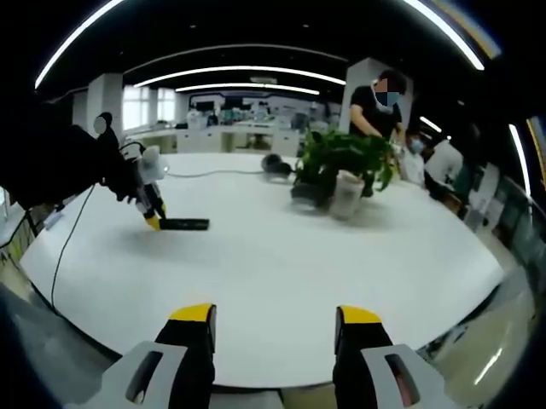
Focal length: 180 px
How far is pixel (313, 126) from where the picture was taken in m? Leave out the unit.
Answer:
2.78
How far is pixel (288, 133) from where the picture was taken in m? Leave out the unit.
Answer:
2.40
How far is pixel (177, 201) from where the picture was taken in m? Leave out the unit.
Answer:
0.53
How far is pixel (177, 90) from where the picture was taken in m? Leave out the unit.
Answer:
3.44
How far is pixel (285, 233) from where the picture was taken in m? Leave out the unit.
Answer:
0.44
How far is pixel (272, 290) from where the picture was taken in m? Leave out the unit.
Answer:
0.30
